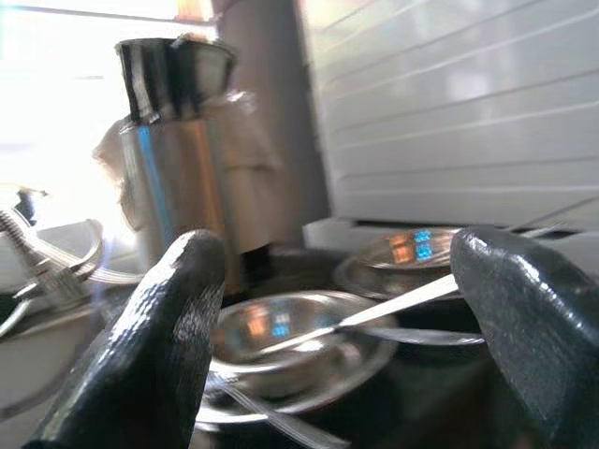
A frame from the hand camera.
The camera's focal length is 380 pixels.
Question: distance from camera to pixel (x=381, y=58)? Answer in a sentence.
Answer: Along the camera's viewing axis, pixel (x=381, y=58) is 57.6 centimeters out.

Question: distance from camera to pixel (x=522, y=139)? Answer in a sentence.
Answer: Along the camera's viewing axis, pixel (x=522, y=139) is 44.3 centimeters out.

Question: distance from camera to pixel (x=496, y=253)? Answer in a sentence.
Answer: Along the camera's viewing axis, pixel (x=496, y=253) is 8.0 centimeters out.

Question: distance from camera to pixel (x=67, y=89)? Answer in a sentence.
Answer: Along the camera's viewing axis, pixel (x=67, y=89) is 64.2 centimeters out.

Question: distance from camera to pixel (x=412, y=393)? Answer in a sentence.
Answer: Along the camera's viewing axis, pixel (x=412, y=393) is 25.3 centimeters out.

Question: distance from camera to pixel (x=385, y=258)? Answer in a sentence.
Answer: Along the camera's viewing axis, pixel (x=385, y=258) is 44.4 centimeters out.

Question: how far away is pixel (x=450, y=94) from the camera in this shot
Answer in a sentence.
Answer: The z-distance from the camera to pixel (x=450, y=94) is 50.2 centimeters.

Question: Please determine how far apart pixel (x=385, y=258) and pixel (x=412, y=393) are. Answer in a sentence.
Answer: Between pixel (x=385, y=258) and pixel (x=412, y=393), the distance is 20.5 centimeters.

